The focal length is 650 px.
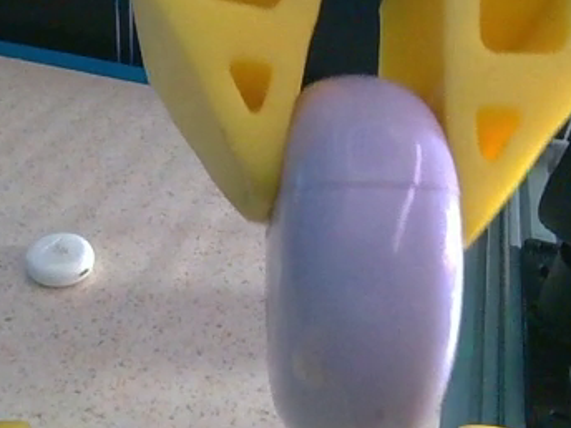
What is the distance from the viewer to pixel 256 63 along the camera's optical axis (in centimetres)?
7.6

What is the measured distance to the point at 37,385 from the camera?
0.386 metres

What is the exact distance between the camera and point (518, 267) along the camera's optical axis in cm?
53.6

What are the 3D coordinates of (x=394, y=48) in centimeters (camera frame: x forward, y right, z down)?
(10.8, 1.8, -2.7)

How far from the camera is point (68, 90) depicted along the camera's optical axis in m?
0.723

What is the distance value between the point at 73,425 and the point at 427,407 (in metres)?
0.342

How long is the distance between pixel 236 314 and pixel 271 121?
1.280ft

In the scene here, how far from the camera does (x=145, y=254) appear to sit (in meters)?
0.499

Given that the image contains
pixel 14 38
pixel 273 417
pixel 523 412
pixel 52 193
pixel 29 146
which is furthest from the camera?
pixel 14 38

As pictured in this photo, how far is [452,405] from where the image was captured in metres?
0.418

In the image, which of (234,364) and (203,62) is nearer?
(203,62)

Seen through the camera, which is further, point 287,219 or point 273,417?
point 273,417

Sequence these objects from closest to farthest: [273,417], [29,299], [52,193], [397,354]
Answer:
[397,354] < [273,417] < [29,299] < [52,193]

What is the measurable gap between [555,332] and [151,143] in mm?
400

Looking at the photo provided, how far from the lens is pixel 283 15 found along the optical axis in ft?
0.247

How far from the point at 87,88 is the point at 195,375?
0.443 meters

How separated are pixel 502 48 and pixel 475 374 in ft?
1.302

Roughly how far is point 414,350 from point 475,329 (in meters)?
0.449

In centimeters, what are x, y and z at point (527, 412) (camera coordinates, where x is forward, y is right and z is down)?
(41.4, 15.0, 12.4)

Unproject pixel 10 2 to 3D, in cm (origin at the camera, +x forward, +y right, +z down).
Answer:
(81.3, -35.7, -27.5)

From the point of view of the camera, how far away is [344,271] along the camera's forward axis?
6.5 centimetres

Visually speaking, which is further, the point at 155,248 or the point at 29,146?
the point at 29,146

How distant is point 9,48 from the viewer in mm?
837
